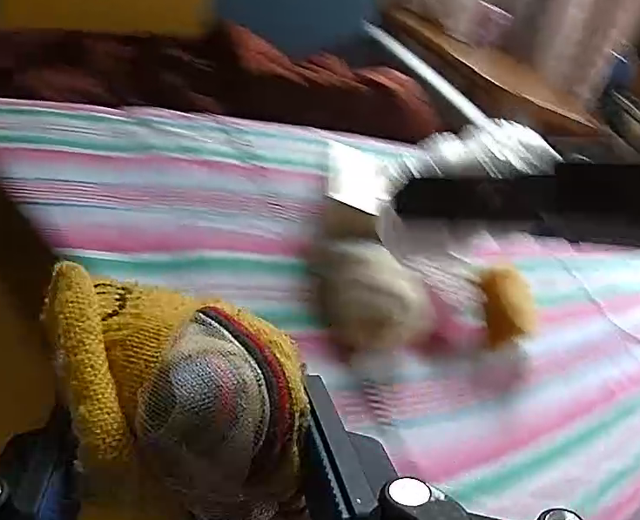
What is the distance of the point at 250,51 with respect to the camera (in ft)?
2.49

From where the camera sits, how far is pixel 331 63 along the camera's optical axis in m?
0.89

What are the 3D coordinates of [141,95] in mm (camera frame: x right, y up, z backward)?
(-250, 238, -711)

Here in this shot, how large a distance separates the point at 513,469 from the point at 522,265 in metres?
0.26

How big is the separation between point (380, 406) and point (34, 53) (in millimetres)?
566

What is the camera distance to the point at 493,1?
1588mm

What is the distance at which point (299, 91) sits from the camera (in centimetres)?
68.3

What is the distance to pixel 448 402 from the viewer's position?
328 millimetres

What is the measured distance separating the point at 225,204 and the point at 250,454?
309 millimetres

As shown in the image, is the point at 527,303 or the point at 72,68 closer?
the point at 527,303

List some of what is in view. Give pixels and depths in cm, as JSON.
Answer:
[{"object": "rolled yellow sock", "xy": [185, 378], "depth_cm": 9.1}]

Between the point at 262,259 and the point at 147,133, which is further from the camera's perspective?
the point at 147,133

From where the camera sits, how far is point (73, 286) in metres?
0.11

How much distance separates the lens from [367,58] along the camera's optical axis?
3.625 feet

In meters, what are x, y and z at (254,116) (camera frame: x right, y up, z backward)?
(-0.087, 0.200, -0.723)

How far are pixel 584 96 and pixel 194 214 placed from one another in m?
1.71

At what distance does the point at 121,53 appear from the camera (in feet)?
2.49

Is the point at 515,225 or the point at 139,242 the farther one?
the point at 139,242
